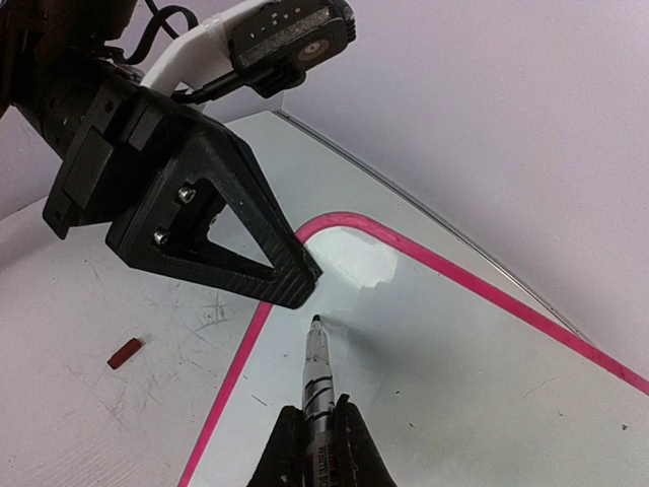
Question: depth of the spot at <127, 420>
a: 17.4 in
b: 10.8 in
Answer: b

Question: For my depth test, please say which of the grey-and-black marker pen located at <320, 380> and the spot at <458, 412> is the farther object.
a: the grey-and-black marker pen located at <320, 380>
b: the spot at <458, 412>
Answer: b

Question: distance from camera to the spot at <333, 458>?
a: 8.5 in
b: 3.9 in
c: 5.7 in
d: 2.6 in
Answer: d

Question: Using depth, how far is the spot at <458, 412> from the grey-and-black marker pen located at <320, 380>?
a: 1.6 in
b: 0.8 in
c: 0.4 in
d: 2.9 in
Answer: d

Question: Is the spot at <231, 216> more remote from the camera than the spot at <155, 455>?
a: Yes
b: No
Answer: a

